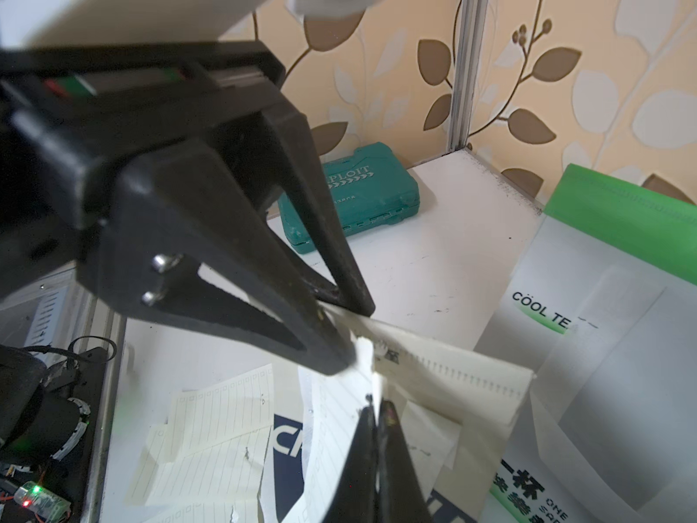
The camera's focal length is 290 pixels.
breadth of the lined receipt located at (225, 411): 6.9 cm
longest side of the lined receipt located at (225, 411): 12.7 cm
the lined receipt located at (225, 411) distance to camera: 35.9 cm
